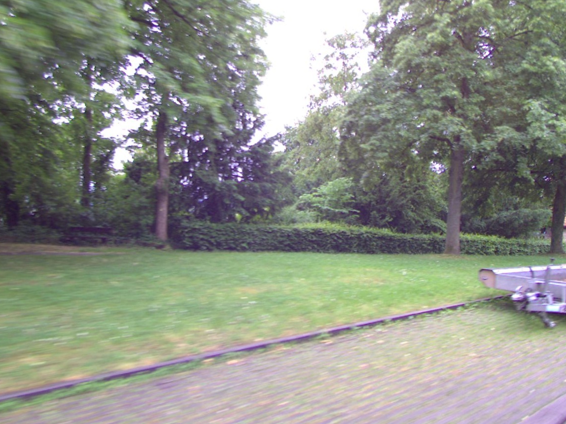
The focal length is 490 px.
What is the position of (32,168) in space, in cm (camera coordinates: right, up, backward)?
(-856, 144, -1628)

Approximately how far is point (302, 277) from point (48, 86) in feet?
18.3

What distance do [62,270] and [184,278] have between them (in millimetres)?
2201

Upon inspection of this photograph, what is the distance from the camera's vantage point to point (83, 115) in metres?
23.0

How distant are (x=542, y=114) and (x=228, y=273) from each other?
366 inches

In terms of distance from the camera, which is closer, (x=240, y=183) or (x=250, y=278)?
(x=250, y=278)

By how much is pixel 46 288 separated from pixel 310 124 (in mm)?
25500

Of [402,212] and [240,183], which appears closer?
[240,183]

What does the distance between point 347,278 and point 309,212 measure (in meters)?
15.3

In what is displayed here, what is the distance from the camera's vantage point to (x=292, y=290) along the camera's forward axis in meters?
7.71

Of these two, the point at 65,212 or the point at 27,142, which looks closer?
the point at 27,142

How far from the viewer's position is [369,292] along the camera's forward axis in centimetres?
787

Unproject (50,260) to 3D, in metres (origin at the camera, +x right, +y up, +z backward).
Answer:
(-4.86, -0.98, -9.98)

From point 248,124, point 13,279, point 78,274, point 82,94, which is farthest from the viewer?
point 248,124

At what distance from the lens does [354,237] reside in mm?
24311

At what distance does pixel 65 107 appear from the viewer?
923 inches

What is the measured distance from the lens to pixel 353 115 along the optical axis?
17.0 m

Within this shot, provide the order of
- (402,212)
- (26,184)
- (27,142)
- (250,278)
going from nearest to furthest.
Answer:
(250,278) → (27,142) → (26,184) → (402,212)

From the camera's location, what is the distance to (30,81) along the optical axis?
5.02 meters

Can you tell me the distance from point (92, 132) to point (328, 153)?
46.6ft

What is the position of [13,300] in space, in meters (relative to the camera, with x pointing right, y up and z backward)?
(-3.22, -1.01, -5.67)

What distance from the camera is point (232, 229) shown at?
19113 mm

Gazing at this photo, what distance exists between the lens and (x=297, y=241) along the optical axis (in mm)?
21799
